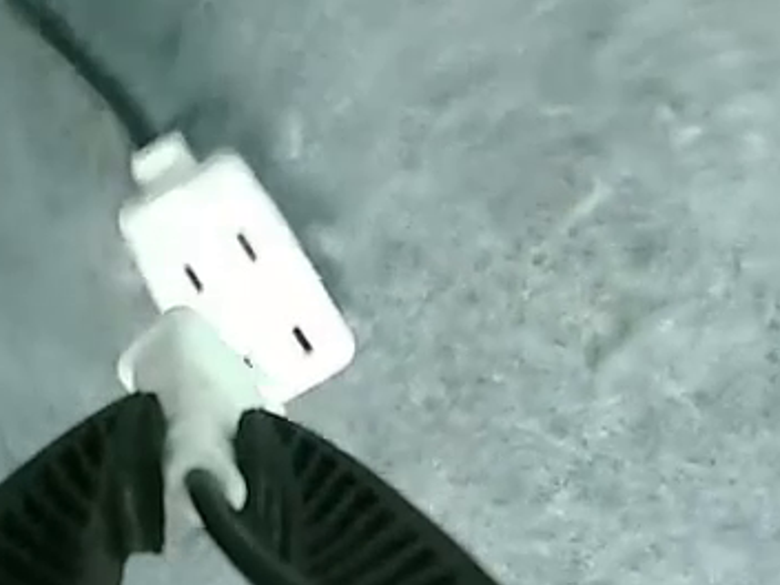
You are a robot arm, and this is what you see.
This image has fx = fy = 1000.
After turning this image 90 degrees to the left, is the white plastic outlet block @ [233, 267] in the bottom or top half?
bottom
Hit the white plastic outlet block @ [233, 267] sideways toward the farthest side edge of the frame. Which way is that, right or left?
right
If a sonar at the camera pinged, whose echo would come back last, the small white two-prong plug @ [185, 377] or the white plastic outlet block @ [233, 267]?
the white plastic outlet block
If the items were numbered upward starting from the bottom of the picture, which of the white plastic outlet block @ [233, 267] or the small white two-prong plug @ [185, 377] gets the larger number?
the white plastic outlet block
If the robot turned its wrist camera as little as possible so that the small white two-prong plug @ [185, 377] ended up dead centre, would it turn left or right?
left
